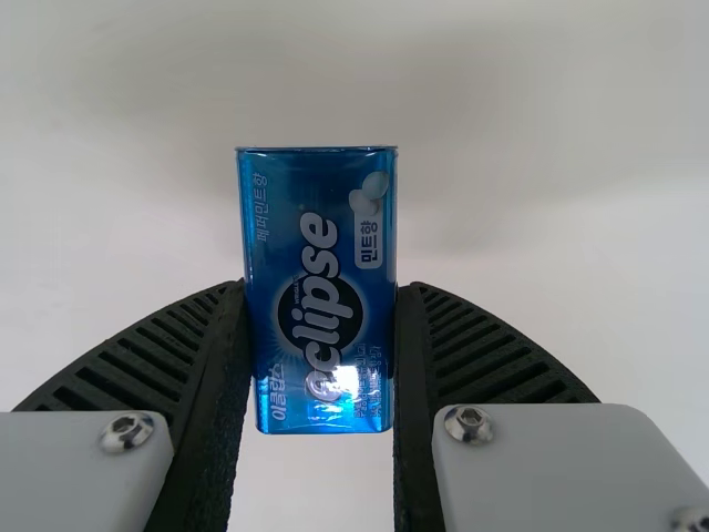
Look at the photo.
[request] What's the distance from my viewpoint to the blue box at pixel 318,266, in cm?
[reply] I'd say 10.4 cm.
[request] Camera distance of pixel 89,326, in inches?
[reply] It's roughly 7.6 in from the lens.
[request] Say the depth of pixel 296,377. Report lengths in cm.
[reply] Maybe 11.1 cm.
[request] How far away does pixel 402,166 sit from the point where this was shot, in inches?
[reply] Around 7.0 in.
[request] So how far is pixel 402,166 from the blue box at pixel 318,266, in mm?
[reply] Best guess: 90 mm.
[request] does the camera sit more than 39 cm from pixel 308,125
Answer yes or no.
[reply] No
